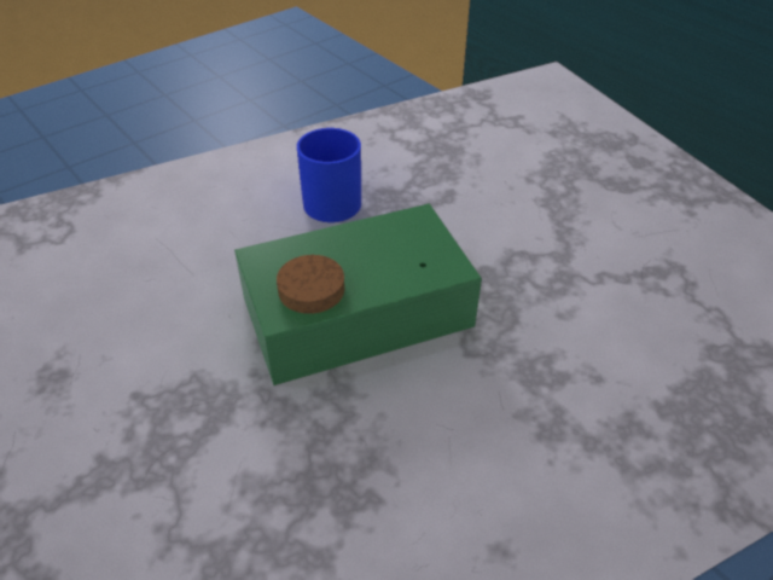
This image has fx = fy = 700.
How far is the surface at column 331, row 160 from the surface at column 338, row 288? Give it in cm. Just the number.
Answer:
16.2
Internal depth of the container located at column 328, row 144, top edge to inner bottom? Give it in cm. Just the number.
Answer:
4.2
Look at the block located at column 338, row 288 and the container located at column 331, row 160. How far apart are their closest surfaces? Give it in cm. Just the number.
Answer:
5.0
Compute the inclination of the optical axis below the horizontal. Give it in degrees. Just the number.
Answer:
45
